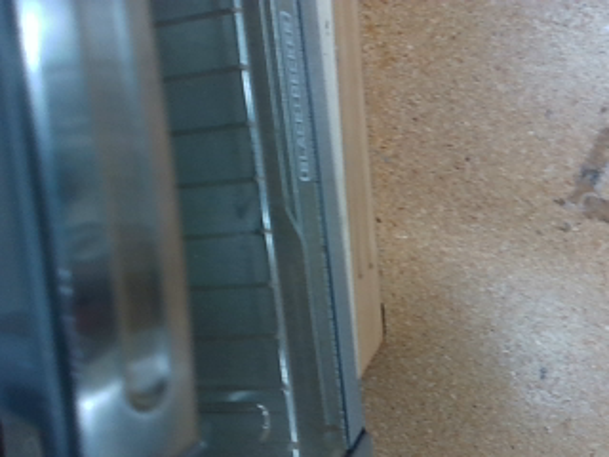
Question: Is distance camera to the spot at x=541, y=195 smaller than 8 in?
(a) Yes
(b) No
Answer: b

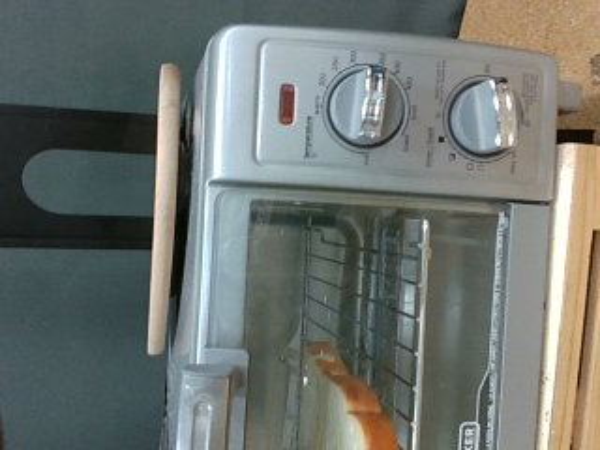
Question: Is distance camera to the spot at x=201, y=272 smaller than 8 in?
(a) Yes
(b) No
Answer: b

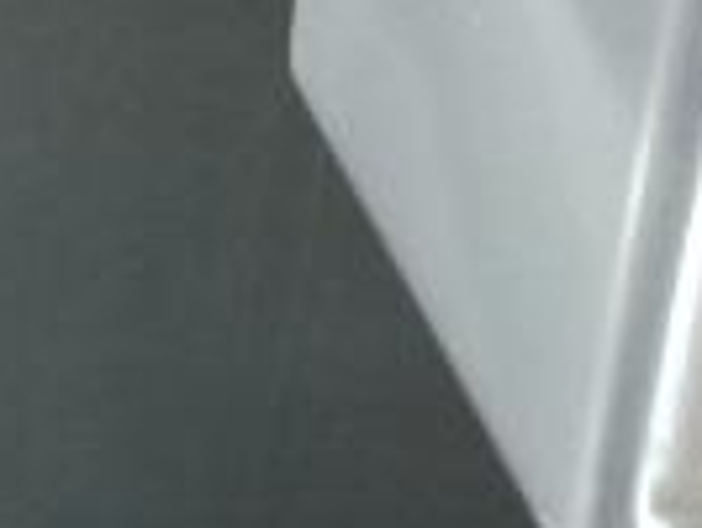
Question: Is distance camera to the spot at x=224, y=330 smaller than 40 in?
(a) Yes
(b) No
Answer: a

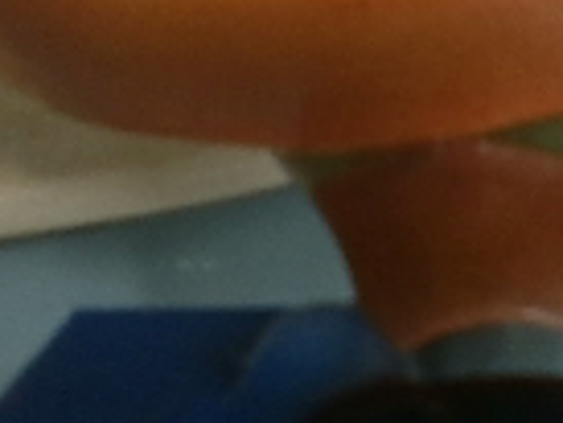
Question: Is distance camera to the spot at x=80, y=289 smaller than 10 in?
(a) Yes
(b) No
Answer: a

